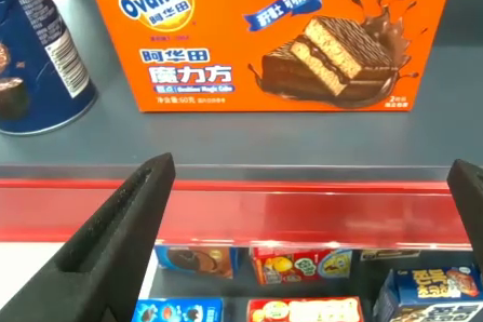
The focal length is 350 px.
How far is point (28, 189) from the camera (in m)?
0.20
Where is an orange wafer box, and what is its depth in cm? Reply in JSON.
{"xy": [272, 50], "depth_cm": 20.1}
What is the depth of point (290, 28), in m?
0.19
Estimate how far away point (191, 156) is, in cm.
20.2
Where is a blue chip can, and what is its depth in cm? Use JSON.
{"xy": [13, 55], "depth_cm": 18.9}
